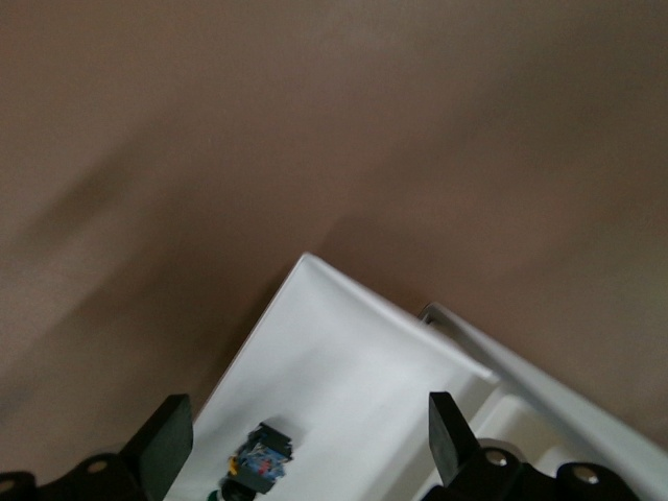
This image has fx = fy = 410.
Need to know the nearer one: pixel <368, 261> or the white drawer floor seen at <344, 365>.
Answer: the white drawer floor seen at <344, 365>
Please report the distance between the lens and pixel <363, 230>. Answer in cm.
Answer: 40.0 cm
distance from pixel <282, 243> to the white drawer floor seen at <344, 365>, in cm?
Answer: 12.9 cm
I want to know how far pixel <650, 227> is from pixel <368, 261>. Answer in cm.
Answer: 32.6 cm
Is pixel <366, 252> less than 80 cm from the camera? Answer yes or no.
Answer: yes
